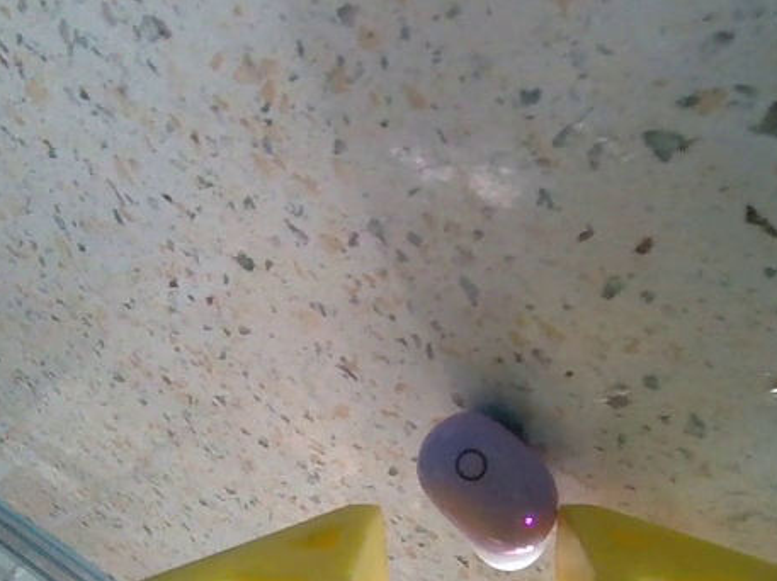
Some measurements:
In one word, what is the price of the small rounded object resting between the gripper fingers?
Unknown
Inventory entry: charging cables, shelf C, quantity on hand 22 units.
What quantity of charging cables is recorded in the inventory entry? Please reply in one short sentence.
The entry records 22 units of charging cables.
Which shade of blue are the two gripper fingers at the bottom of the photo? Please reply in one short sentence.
The gripper fingers are yellow, not blue.
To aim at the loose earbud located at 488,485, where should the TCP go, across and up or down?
0.3 cm right / 0.8 cm up
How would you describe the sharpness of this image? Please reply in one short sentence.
The image is somewhat soft and grainy, with limited fine detail.
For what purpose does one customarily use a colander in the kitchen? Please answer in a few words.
Draining water from food
